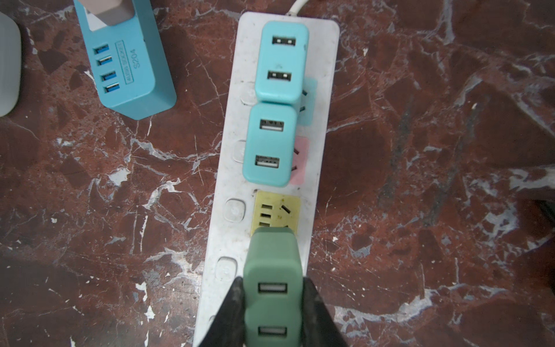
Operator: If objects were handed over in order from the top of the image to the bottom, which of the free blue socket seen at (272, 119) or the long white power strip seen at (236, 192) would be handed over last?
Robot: the long white power strip
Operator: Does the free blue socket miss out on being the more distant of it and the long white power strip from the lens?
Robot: yes
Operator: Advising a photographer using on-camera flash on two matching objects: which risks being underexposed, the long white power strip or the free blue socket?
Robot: the long white power strip
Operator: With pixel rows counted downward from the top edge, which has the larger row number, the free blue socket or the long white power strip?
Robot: the long white power strip
